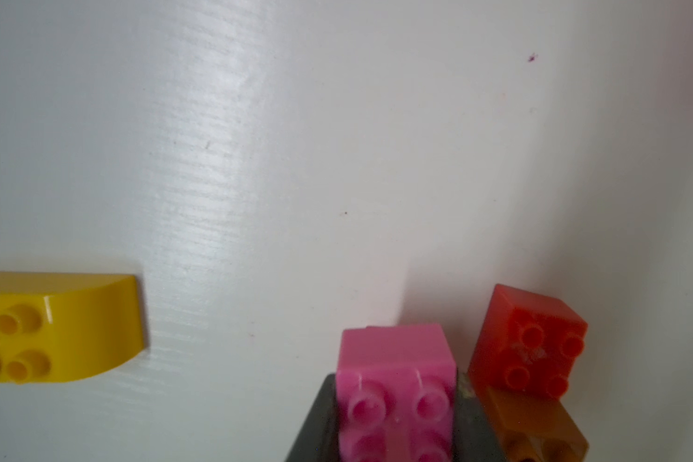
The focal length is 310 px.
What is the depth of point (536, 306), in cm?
11.8
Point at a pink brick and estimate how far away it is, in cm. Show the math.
Pixel: (396, 373)
Edge pixels: (338, 406), (453, 401)
Apparent size = √((453 − 338)² + (406 − 401)²) = 115 px
Actual size ≈ 3.0 cm
Distance = focal length × actual size / apparent size = 310 × 3.0 / 115 = 8.1 cm
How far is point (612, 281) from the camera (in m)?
0.135
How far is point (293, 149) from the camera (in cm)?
11.6
